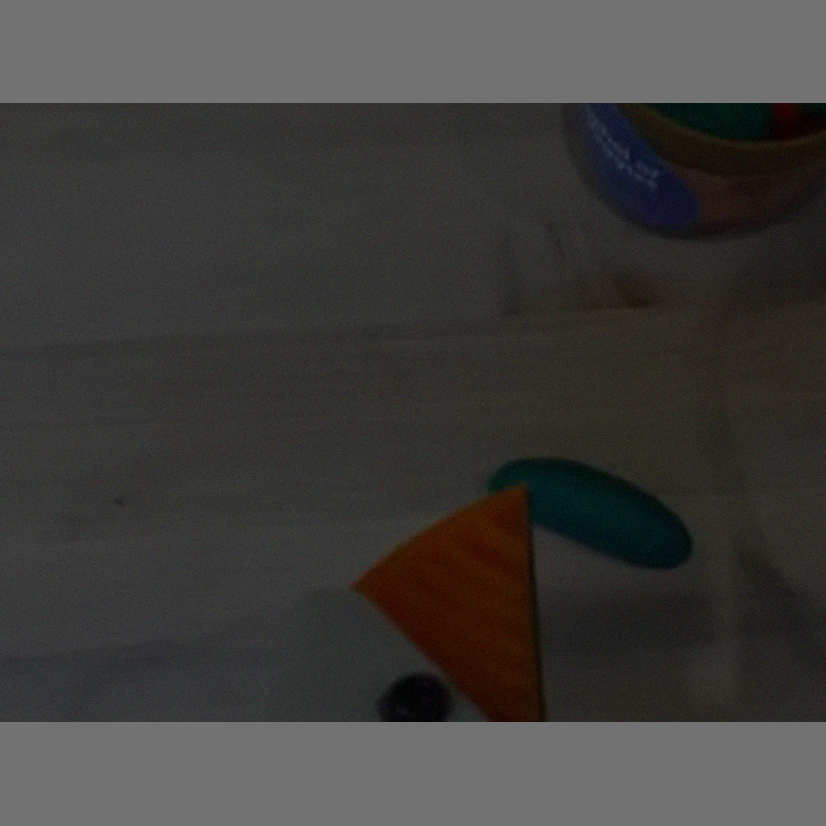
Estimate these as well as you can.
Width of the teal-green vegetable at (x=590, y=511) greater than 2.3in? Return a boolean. False
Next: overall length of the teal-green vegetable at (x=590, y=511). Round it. That's around 4in.
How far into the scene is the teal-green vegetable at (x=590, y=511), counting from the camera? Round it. It's about 15in away.
